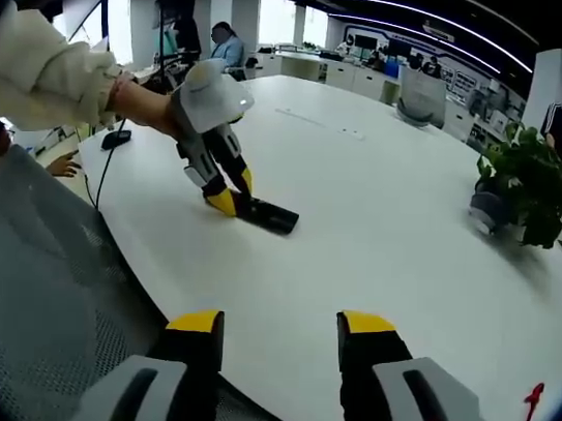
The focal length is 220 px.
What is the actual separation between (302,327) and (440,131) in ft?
3.34

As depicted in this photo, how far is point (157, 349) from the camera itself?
0.06m

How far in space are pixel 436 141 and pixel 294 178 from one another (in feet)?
2.15

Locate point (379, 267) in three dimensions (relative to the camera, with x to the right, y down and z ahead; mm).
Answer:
(131, 76, 262)

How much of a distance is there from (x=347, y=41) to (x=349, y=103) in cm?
557.3

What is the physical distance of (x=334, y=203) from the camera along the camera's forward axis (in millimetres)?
345

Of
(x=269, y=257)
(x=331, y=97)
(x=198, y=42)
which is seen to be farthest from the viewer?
(x=198, y=42)

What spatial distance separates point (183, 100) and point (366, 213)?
30.4 centimetres

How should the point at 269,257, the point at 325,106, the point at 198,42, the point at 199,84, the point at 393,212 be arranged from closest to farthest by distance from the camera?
1. the point at 199,84
2. the point at 269,257
3. the point at 393,212
4. the point at 325,106
5. the point at 198,42

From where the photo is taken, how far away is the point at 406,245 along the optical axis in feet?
0.95

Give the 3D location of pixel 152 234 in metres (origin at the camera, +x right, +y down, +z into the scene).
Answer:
(-0.187, 0.034, 0.276)

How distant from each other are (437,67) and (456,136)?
3.46 metres

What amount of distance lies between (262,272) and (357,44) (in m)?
6.04

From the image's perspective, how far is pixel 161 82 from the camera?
67.54 inches

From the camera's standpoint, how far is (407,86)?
1.25 metres

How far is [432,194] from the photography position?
38.9 centimetres

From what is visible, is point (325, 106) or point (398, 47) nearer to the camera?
point (325, 106)

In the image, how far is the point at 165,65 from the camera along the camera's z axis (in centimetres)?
162.3

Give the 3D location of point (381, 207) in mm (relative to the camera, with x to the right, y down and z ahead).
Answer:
(173, -6, 347)

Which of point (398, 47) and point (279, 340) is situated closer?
point (279, 340)

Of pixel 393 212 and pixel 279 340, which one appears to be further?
pixel 393 212

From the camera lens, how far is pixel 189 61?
178.0 centimetres

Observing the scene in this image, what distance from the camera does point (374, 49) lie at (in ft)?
12.72
